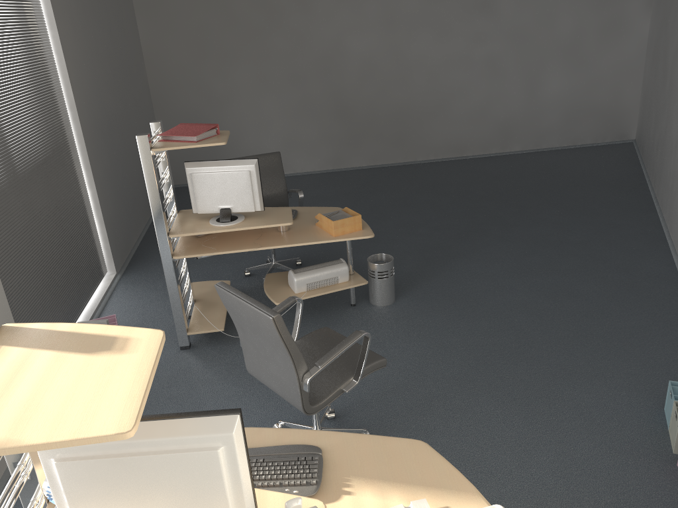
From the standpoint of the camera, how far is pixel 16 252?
375 centimetres

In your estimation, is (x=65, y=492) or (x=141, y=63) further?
(x=141, y=63)

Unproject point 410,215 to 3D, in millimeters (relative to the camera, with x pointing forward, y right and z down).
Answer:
(6586, 798, -434)

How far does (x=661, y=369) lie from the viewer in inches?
143

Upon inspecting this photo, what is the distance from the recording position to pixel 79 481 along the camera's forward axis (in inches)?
57.8

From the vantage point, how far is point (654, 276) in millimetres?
4801

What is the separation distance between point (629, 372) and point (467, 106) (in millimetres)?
5584

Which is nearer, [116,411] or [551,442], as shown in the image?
[116,411]

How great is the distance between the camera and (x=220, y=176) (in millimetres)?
3998

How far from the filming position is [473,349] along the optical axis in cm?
400

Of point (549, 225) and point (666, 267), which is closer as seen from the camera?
point (666, 267)

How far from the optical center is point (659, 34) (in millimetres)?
7203

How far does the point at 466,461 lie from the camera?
3.04 metres

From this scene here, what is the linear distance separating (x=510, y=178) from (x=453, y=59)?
191cm

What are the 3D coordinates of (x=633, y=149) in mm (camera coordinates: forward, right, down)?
(8471, 4246, -1504)

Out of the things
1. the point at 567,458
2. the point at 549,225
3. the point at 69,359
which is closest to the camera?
the point at 69,359

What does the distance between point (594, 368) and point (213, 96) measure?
614 centimetres

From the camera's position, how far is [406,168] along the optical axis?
332 inches

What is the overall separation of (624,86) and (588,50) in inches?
31.7

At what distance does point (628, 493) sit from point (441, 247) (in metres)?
3.17

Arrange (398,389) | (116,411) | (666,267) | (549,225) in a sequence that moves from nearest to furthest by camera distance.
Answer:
(116,411), (398,389), (666,267), (549,225)

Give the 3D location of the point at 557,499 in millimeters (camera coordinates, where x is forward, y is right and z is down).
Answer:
(2776, 1035, 1160)

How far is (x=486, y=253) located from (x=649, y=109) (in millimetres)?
3903
